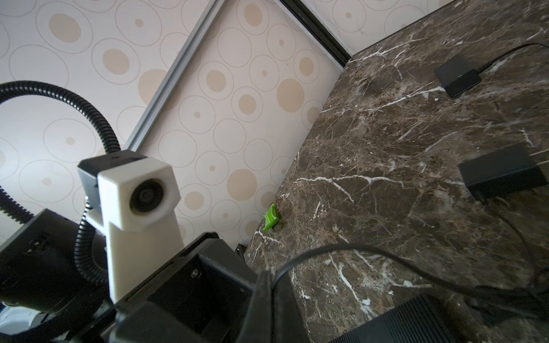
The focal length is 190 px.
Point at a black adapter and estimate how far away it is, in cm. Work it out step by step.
Pixel: (458, 76)
Edges: (447, 60), (467, 89)
Apparent size = sqrt((467 - 447)^2 + (89 - 60)^2) = 35 px
Real size: about 5.2 cm
Depth = focal length * real size / apparent size = 190 * 5.2 / 35 = 28.2 cm
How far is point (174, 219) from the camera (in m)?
0.140
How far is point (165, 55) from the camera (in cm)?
52.7
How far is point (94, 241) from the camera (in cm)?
14.7
